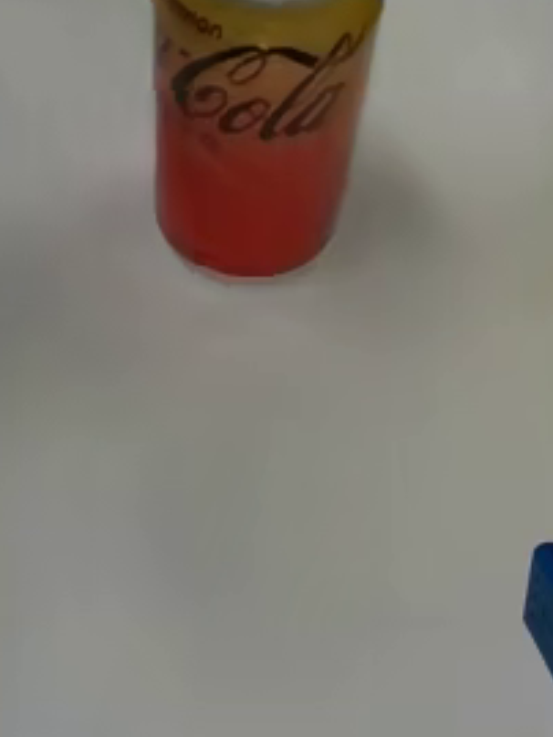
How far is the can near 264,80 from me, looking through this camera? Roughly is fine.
About 29 cm.
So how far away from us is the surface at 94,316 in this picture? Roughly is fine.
36 cm.
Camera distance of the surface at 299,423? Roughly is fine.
About 35 cm from the camera.
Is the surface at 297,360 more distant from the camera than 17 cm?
yes
